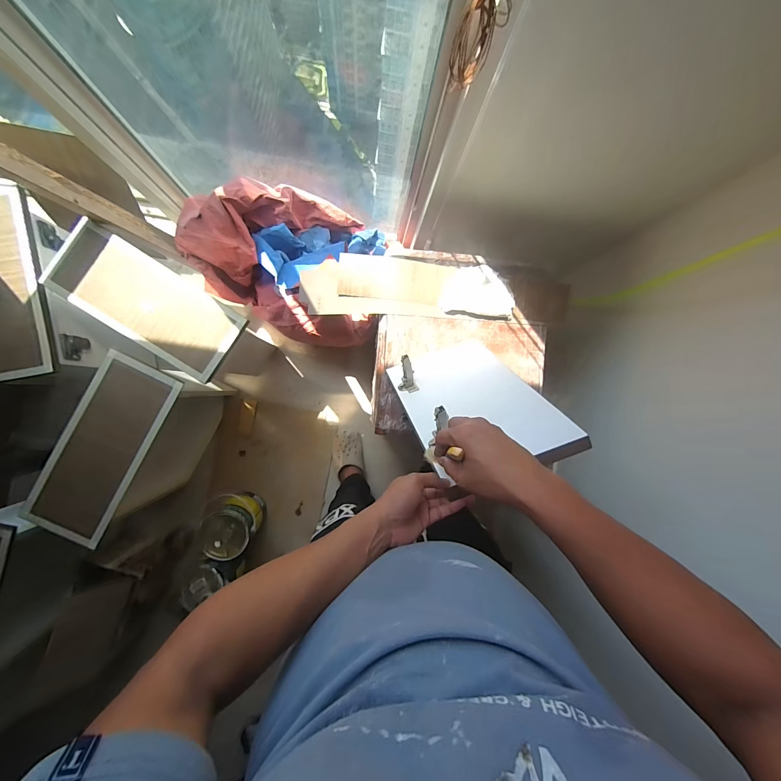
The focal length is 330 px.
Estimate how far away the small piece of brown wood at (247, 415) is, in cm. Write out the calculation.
Edge pixels: (250, 400), (245, 435)
True span ≈ 14.2 cm
Apparent span = √((250 − 245)² + (435 − 400)²) = 35 px
Distance from the camera = focal length × true span ÷ apparent span = 330 × 14.2 ÷ 35 = 133.9 cm
